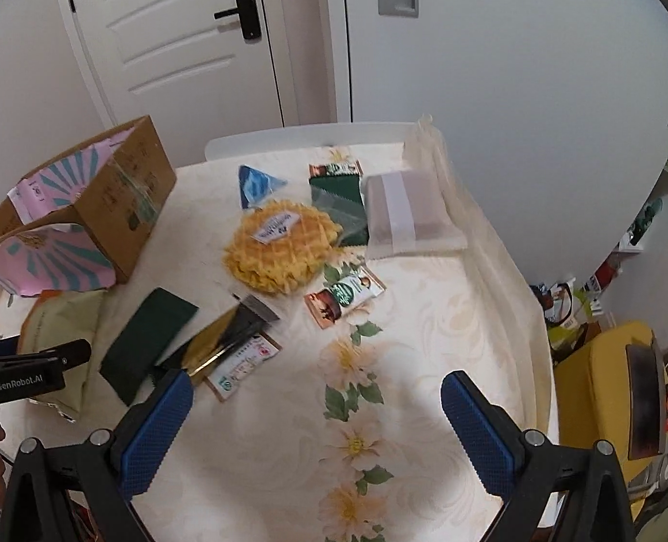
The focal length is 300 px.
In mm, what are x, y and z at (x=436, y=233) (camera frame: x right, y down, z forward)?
(79, -29, 219)

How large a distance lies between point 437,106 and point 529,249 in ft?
1.40

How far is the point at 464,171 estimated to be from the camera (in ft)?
1.35

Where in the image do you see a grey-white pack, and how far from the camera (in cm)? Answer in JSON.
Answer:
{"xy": [404, 211], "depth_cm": 22.5}

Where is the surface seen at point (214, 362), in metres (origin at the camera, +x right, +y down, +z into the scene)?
(-0.077, 0.059, 0.176)

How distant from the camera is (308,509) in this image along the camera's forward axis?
0.424ft

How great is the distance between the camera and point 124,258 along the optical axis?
0.23 meters

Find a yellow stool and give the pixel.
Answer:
(604, 395)

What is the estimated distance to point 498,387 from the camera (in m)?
0.17

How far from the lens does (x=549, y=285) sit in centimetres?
70.1

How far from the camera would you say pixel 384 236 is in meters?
0.23

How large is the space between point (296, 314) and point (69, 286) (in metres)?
0.25

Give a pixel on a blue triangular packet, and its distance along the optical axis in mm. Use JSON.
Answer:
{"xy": [259, 185], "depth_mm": 284}

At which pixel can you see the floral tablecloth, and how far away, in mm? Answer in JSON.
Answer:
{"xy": [411, 347], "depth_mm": 192}

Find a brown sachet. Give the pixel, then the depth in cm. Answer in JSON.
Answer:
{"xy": [343, 296], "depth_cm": 21.1}

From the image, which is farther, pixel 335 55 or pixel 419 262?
pixel 335 55

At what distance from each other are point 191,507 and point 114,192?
0.26 m

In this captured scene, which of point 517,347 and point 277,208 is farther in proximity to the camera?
point 277,208

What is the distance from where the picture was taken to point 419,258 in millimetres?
239

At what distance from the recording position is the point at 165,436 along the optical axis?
0.07 metres

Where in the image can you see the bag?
(63,337)

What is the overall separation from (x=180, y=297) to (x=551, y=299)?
83.5 cm

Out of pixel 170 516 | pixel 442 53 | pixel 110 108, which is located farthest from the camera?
pixel 110 108
